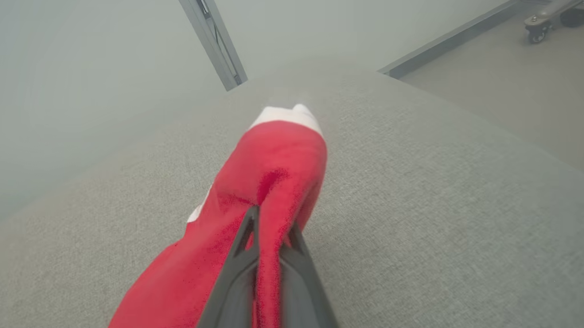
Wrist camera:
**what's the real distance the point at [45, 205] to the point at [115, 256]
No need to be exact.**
20 centimetres.

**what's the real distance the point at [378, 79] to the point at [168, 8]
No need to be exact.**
49 centimetres.

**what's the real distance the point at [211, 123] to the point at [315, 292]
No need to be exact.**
33 centimetres.

